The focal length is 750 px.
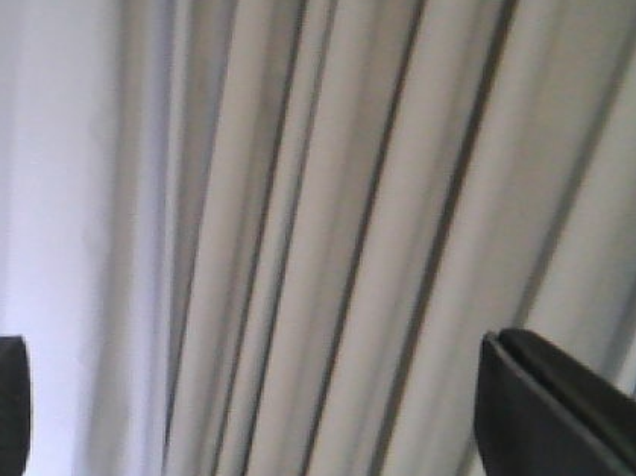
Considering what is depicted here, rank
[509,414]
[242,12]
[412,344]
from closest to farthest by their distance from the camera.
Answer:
1. [509,414]
2. [242,12]
3. [412,344]

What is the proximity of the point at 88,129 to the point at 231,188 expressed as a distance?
220mm

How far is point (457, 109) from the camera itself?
40.03 inches

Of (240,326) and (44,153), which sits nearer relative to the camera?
(44,153)

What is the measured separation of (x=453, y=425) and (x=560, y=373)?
1.182 meters

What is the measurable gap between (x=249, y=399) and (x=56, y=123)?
54.3cm

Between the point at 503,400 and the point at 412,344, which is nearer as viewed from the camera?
the point at 503,400

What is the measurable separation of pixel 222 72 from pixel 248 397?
20.96 inches

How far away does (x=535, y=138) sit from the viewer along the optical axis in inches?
40.02

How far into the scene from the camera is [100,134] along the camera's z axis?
3.189 feet

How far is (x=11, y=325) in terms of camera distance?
1082mm

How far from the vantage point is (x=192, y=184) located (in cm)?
109.6

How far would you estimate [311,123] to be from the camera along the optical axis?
1012mm

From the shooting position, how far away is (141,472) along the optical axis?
1324mm

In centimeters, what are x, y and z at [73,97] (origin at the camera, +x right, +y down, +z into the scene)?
(-31.8, -18.3, 95.6)

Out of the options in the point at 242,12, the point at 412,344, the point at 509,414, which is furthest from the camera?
the point at 412,344

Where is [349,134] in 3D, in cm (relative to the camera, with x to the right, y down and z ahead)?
(4.4, -14.2, 102.1)

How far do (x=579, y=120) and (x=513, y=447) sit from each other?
978 mm

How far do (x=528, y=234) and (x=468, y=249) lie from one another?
96mm

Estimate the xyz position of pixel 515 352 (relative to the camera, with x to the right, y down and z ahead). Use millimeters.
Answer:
(28, 16, 110)

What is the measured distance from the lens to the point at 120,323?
113.3 centimetres

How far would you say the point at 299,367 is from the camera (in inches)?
46.86

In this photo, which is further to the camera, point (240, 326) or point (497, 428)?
point (240, 326)
